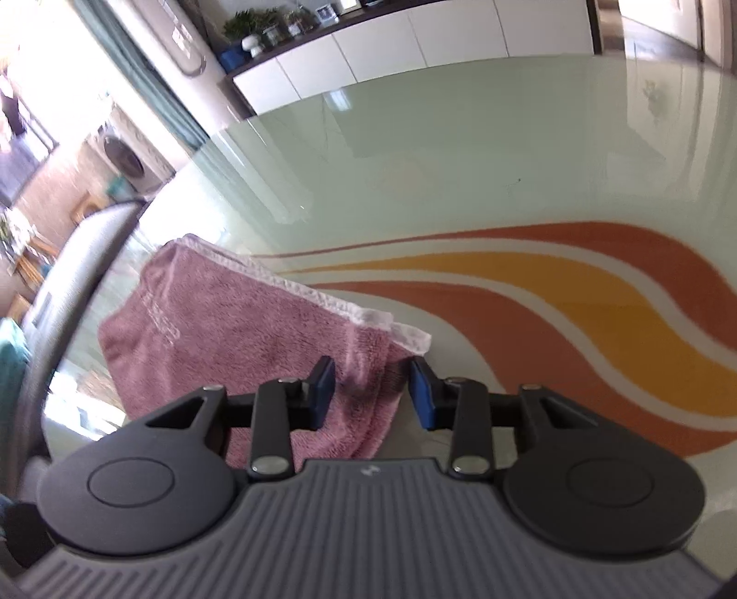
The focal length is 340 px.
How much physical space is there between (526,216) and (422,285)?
0.250ft

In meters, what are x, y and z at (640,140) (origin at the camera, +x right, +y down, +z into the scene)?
(0.203, -0.110, 0.183)

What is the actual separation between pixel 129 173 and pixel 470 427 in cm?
317.7

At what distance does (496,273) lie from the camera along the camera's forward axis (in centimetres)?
17.8

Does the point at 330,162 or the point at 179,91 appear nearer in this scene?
the point at 330,162

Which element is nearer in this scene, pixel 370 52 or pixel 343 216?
pixel 343 216

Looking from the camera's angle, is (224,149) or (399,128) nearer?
(399,128)

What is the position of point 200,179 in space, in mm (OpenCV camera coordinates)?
(-265, -167, 475)

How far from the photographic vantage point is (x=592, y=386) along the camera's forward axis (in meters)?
0.125

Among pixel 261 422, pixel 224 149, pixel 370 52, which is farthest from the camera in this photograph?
pixel 370 52

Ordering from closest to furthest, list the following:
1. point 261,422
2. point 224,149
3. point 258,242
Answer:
point 261,422 < point 258,242 < point 224,149

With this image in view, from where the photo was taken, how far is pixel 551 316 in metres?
0.152

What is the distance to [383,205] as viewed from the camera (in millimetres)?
247

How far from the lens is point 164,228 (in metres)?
0.431

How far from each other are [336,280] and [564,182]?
0.163m

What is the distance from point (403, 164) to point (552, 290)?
6.38 inches

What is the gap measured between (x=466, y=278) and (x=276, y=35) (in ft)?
6.758

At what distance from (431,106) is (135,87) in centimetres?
230.6

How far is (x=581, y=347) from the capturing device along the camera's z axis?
13.7 centimetres

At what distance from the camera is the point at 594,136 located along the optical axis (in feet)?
0.667

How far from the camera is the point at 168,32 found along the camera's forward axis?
1.361 meters

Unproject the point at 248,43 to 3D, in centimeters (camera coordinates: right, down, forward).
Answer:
(-72.2, -143.6, 157.5)

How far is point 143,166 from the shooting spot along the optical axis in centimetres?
214.8
